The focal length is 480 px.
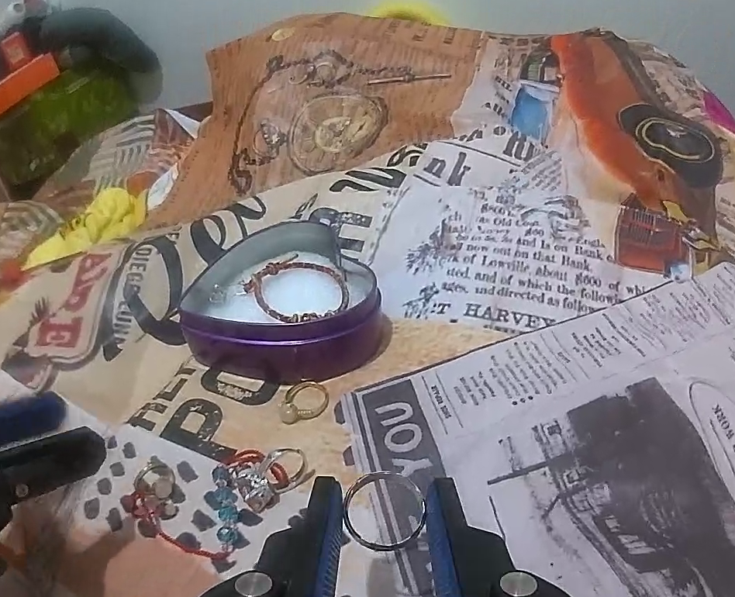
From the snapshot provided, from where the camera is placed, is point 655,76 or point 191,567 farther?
point 655,76

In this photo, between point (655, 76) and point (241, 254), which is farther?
point (655, 76)

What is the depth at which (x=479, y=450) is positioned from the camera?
18.2cm

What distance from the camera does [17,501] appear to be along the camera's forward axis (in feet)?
0.367

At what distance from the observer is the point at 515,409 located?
0.193 metres

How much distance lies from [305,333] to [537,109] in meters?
0.470

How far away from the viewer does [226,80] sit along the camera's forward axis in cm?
63.7

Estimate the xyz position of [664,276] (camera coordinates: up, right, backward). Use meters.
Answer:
(0.020, 0.176, -0.248)

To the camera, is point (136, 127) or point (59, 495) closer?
point (59, 495)

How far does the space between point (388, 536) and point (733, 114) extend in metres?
1.607

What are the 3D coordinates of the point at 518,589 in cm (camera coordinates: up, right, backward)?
(-4.7, 2.5, -6.6)

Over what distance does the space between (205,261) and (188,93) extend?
1517 millimetres

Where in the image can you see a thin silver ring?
[382, 512]

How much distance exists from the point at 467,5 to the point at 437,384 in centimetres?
131.8

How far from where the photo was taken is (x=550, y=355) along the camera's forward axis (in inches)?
8.56

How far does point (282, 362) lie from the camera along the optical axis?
219mm

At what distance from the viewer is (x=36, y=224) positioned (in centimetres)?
80.7

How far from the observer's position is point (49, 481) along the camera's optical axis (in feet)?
0.407
